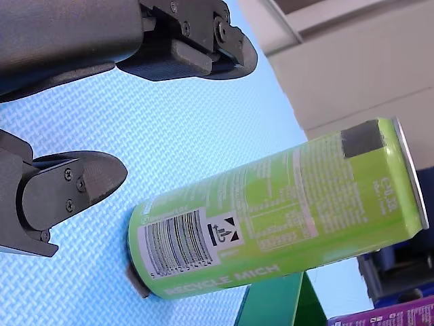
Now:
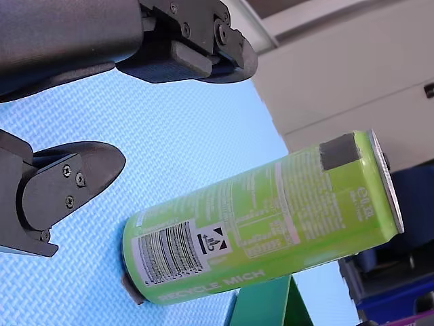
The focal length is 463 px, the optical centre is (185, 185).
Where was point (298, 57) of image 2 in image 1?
[322, 52]
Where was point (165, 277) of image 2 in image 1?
[172, 269]
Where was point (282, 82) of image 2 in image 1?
[305, 77]
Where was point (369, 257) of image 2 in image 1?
[388, 256]
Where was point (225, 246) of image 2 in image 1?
[237, 238]
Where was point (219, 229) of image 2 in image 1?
[231, 219]
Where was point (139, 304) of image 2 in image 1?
[144, 297]
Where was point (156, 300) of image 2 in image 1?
[162, 294]
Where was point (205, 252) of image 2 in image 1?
[215, 244]
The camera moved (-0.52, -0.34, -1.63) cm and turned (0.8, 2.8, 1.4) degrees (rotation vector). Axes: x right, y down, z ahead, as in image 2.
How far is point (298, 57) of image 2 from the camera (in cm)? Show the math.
Same point in image 1: (322, 52)
Lens distortion: too large to triangulate
Depth by eye ≈ 234.1 cm
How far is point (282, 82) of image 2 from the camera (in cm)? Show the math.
Same point in image 1: (305, 77)
Lens distortion: too large to triangulate
Depth by eye ≈ 242.3 cm
